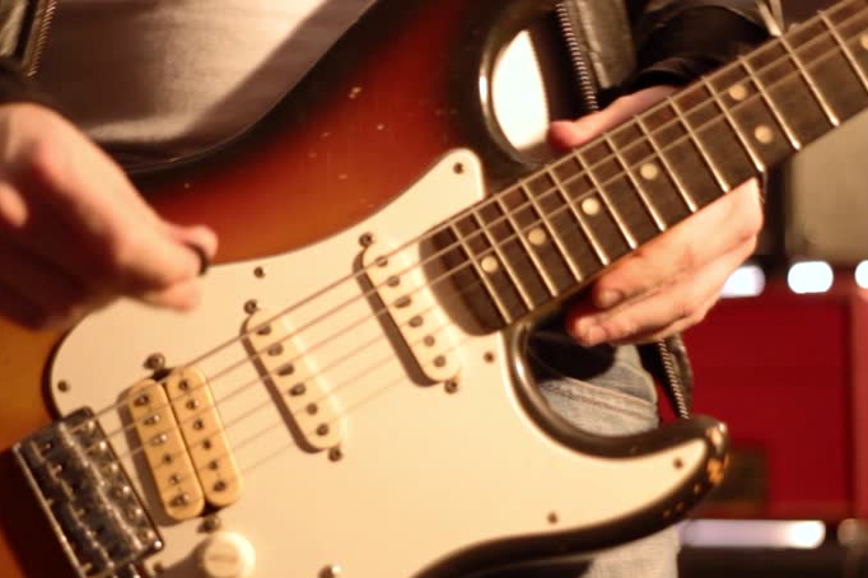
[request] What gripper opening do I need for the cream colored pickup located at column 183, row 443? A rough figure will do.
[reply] Approx. 0.04 m
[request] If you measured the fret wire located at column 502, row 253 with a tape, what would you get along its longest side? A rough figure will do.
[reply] Approx. 0.05 m
